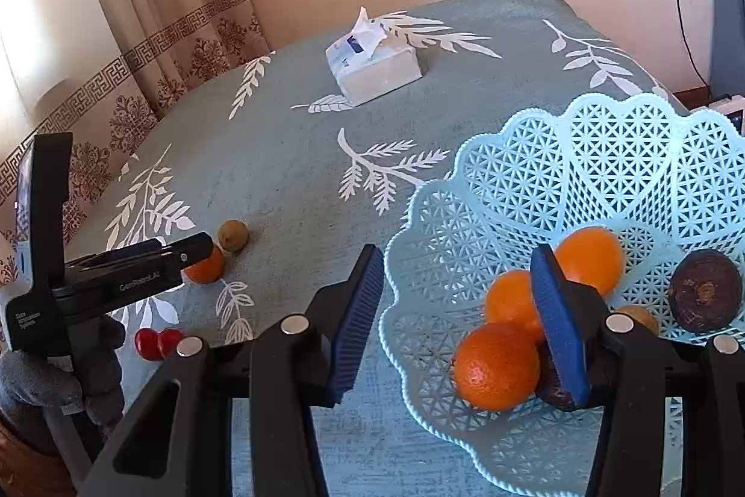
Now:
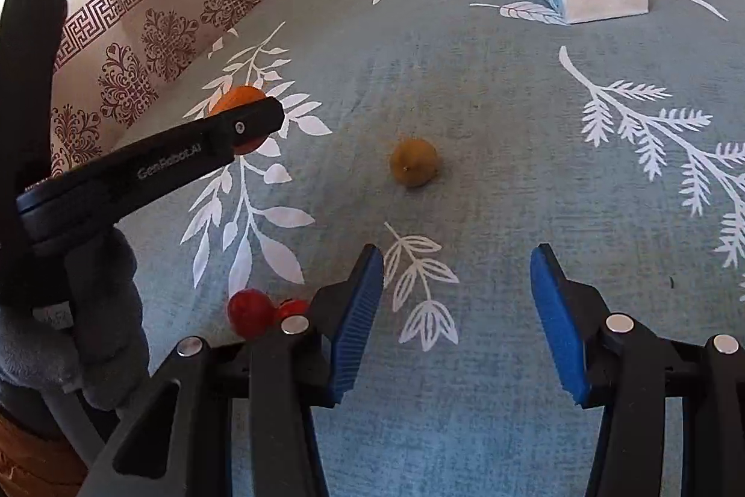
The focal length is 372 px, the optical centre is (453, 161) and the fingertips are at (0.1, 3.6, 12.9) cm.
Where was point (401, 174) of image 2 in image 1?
[224, 245]
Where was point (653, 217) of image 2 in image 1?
[376, 241]
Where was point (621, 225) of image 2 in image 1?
[351, 251]
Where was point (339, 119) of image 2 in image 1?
[200, 216]
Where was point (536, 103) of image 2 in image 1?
[314, 178]
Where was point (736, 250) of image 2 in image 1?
[444, 252]
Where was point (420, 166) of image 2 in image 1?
[233, 237]
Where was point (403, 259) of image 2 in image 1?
[228, 297]
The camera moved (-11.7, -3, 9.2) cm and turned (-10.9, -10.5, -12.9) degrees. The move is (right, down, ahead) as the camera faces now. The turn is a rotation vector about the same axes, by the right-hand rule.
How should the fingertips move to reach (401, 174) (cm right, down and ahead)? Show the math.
In image 1: (224, 245)
Lens distortion: too large to triangulate
Estimated depth ≈ 20.7 cm
Right of the camera = (x - centre x) · depth / focal length = (401 - 453) · 20.7 / 372 = -2.9 cm
Down from the camera = (y - centre y) · depth / focal length = (174 - 161) · 20.7 / 372 = 0.7 cm
Offset = (right, down, depth) - fingertips = (-2.9, 0.7, 20.7) - (0.1, 3.6, 12.9) = (-3.0, -2.9, 7.8) cm
Would the fingertips close on that exact spot? no
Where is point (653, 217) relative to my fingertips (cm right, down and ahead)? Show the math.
In image 1: (376, 241)
Lens distortion: too large to triangulate
Estimated depth ≈ 17.2 cm
Right of the camera ≈ 10.4 cm
Down from the camera ≈ 2.9 cm
Offset = (right, down, depth) - fingertips = (10.4, 2.9, 17.2) - (0.1, 3.6, 12.9) = (10.3, -0.7, 4.3) cm
Would the fingertips close on that exact spot? no
